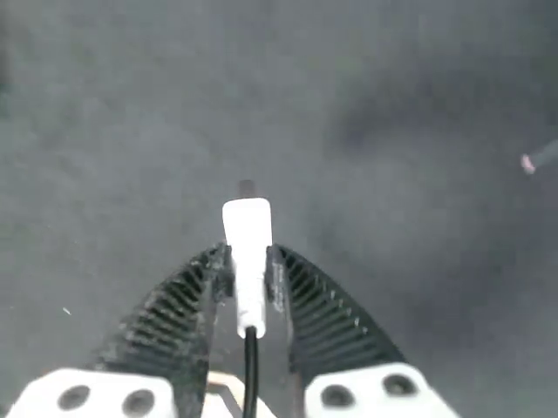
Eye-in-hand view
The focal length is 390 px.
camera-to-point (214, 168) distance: 18.7 cm.
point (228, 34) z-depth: 16.1 cm.
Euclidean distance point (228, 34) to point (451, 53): 9.1 cm.
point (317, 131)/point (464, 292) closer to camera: Point (317, 131).
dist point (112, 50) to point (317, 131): 9.3 cm.
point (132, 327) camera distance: 9.2 cm.
